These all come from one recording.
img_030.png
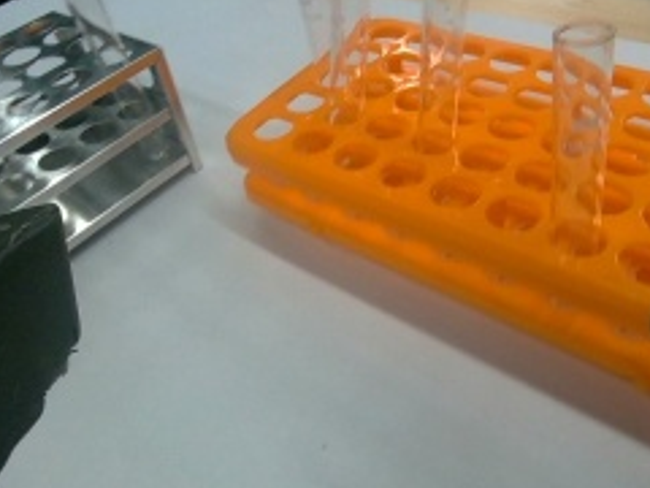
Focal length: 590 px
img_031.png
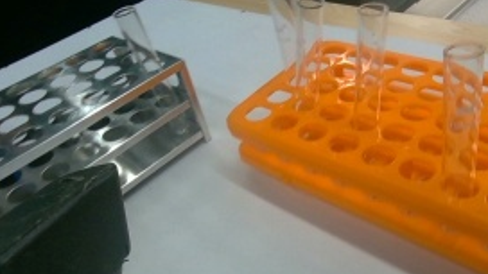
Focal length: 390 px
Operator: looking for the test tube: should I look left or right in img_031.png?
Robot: Right
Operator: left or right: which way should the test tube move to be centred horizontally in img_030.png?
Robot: Left
